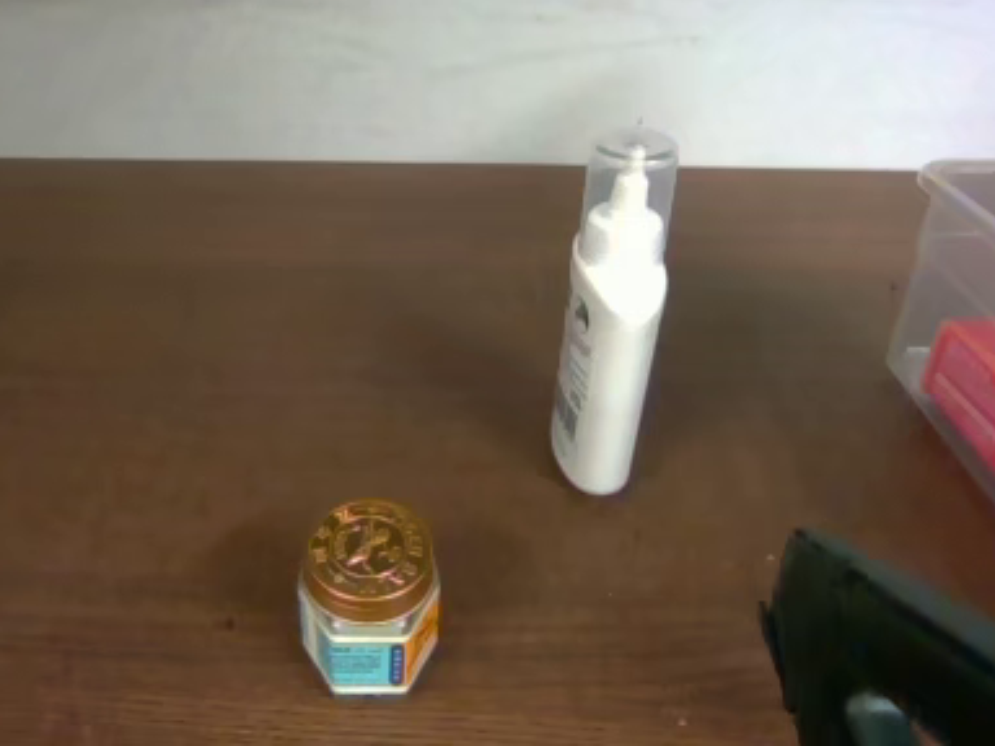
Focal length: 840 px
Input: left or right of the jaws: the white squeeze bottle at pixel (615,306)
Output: The answer is right.
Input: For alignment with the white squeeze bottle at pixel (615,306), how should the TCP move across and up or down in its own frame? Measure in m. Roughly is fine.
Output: You'd move 0.08 meters right and 0.07 meters down.
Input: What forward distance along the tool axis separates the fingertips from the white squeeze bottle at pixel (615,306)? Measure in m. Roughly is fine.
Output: About 0.19 meters.
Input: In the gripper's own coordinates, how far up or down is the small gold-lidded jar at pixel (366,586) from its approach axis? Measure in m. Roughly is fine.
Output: It's 0.12 meters down.
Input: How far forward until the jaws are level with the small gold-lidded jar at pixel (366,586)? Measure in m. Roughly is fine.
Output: About 0.11 meters, forward only.
